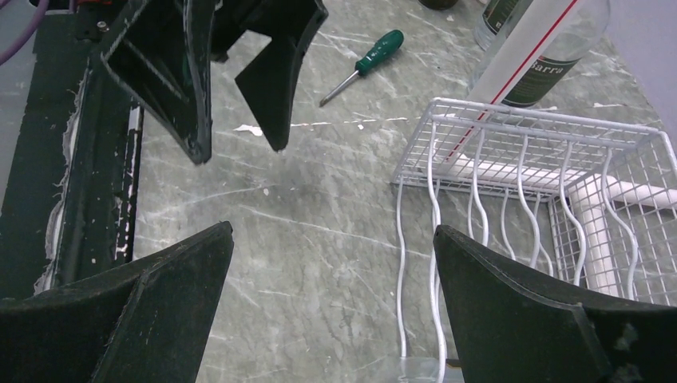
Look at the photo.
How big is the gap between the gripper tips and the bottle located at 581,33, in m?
My estimate: 0.356 m.
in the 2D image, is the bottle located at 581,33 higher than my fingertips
Yes.
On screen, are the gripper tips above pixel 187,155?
No.
